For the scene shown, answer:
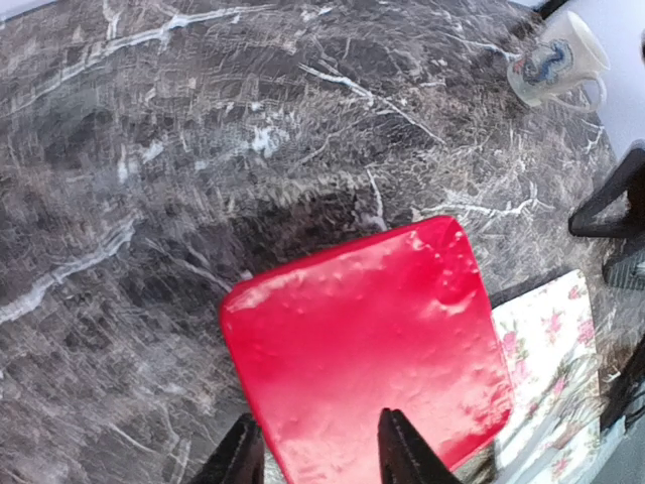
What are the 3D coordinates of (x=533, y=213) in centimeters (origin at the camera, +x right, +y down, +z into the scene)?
(27.1, -3.7, 36.6)

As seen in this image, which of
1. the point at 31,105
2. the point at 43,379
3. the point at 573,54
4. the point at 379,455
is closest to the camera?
the point at 379,455

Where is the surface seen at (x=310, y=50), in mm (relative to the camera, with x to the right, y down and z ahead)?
(-3, -193, 312)

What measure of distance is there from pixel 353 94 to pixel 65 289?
30.5 centimetres

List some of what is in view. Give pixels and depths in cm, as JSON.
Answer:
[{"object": "mug", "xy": [553, 61], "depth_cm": 32.9}]

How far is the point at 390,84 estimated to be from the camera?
1.097ft

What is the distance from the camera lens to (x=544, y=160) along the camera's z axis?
0.40 meters

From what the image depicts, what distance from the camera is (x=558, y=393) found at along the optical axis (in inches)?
12.76

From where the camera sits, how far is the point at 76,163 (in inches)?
8.89

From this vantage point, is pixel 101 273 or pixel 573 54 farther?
pixel 573 54

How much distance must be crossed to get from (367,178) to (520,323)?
8.95 inches

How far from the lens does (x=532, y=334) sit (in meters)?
0.33

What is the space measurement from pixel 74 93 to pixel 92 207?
113 mm

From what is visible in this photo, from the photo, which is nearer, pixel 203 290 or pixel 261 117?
pixel 203 290

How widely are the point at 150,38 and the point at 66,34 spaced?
96 millimetres

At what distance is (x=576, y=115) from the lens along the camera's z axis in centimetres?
47.5

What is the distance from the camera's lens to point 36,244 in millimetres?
205

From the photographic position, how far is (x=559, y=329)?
1.123 ft
